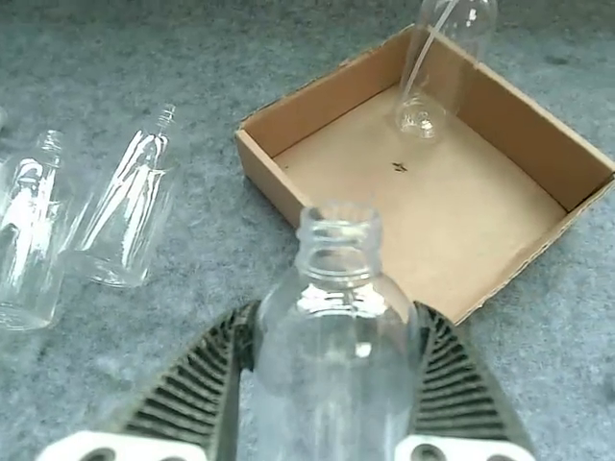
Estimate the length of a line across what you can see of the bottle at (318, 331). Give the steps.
Real span ≈ 4.3 cm
Edge pixels: (255, 331), (417, 331)
Apparent span = 417 - 255 = 162 px
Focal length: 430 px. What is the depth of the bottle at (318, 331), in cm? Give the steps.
Distance from the camera = focal length * real span / apparent span = 430 * 4.3 / 162 = 11.4 cm
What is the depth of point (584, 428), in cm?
21.4
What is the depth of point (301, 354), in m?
0.111
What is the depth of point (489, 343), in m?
0.232
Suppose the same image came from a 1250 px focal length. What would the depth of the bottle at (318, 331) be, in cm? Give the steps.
Distance from the camera = focal length * real span / apparent span = 1250 * 4.3 / 162 = 33.2 cm
